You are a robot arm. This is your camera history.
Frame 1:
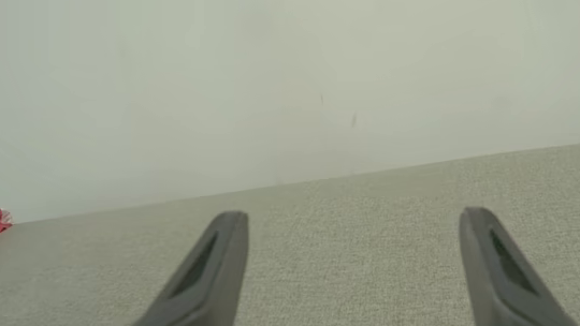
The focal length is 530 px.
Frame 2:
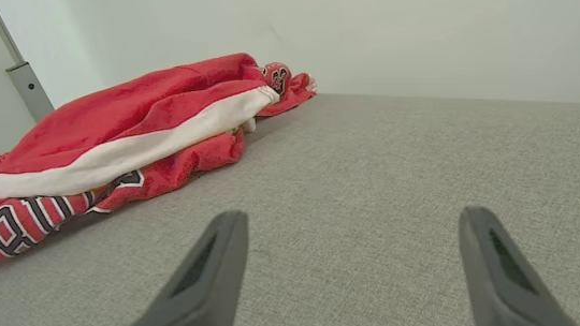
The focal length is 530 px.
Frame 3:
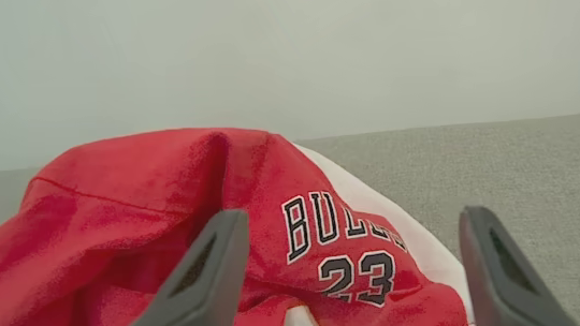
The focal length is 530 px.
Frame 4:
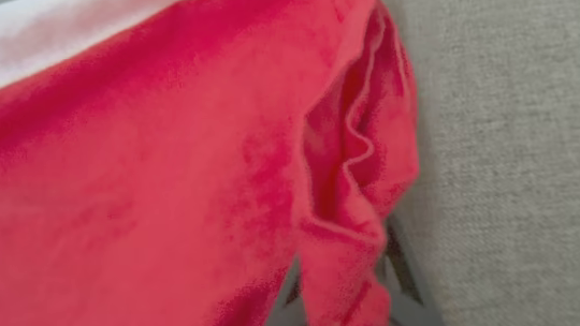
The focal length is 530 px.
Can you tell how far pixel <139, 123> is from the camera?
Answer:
16.8 cm
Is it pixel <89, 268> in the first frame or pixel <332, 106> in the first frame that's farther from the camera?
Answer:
Pixel <332, 106> in the first frame
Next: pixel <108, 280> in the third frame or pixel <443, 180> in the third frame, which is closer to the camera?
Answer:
Pixel <108, 280> in the third frame
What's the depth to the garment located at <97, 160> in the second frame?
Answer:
40.9 cm
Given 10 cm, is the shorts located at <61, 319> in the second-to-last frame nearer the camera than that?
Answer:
No
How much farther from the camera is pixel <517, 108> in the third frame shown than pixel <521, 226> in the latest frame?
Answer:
48.4 cm
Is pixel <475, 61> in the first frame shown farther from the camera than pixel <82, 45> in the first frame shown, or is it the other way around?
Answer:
Pixel <82, 45> in the first frame shown
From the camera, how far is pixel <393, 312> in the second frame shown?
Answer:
23.0 cm
